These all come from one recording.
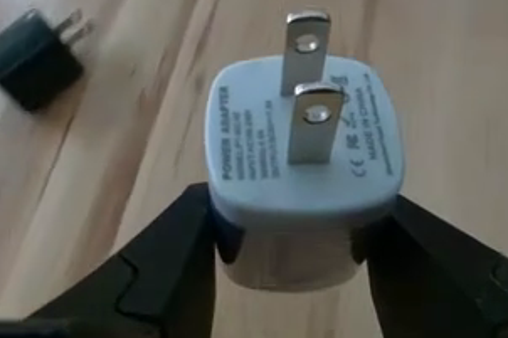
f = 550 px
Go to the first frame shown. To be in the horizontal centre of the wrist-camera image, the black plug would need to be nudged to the right.
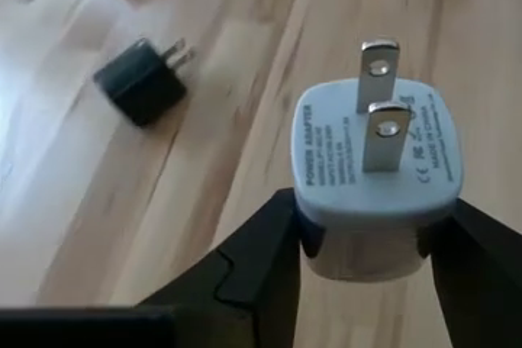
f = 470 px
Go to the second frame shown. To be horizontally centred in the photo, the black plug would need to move right.
